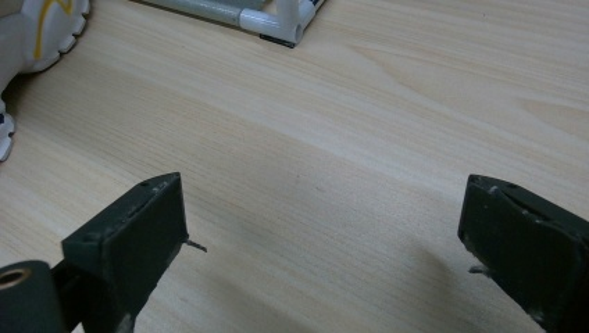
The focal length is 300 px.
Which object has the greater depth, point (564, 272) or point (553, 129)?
point (553, 129)
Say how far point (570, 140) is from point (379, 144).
8.3 cm
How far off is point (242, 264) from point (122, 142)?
8.3 cm
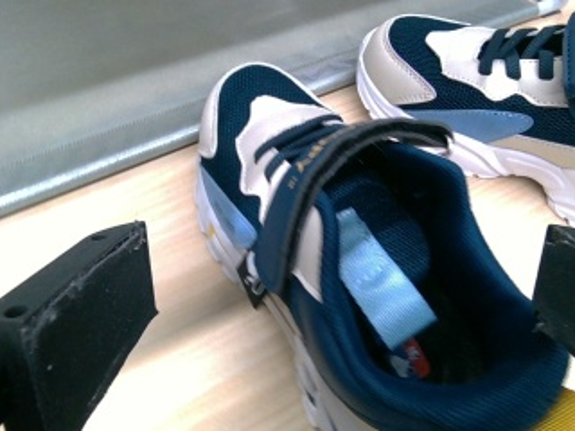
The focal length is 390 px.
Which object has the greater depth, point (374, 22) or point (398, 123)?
point (374, 22)
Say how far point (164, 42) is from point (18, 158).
12.2 cm
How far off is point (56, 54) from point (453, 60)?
25.3 cm
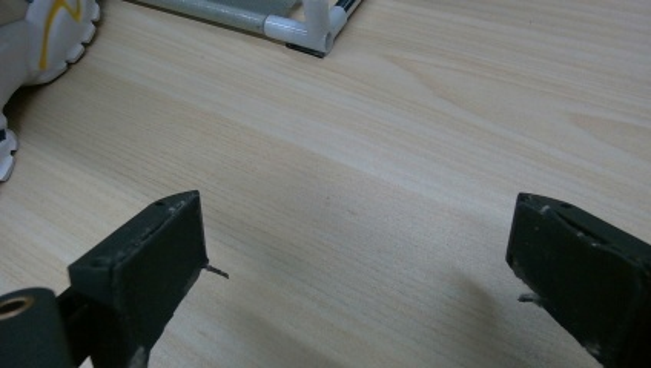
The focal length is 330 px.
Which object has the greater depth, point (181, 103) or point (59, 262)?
point (181, 103)
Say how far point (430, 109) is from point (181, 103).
11.6 cm
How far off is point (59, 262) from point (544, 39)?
24.1 cm
